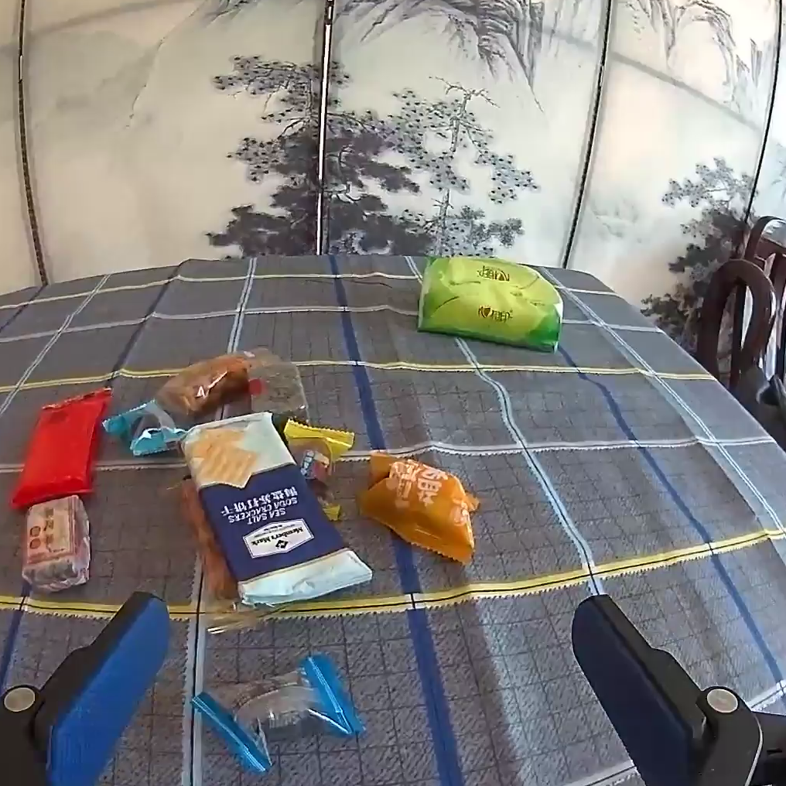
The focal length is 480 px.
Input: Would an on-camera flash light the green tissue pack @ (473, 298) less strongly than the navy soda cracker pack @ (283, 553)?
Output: yes
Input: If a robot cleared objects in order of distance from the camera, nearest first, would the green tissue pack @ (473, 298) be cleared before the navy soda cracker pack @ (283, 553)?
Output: no
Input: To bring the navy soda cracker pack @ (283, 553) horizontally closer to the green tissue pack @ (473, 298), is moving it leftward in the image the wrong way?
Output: yes
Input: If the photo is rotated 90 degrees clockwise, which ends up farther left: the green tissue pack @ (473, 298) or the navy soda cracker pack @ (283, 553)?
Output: the navy soda cracker pack
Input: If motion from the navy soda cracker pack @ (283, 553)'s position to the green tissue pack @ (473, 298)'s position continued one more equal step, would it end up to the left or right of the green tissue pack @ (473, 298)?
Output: right
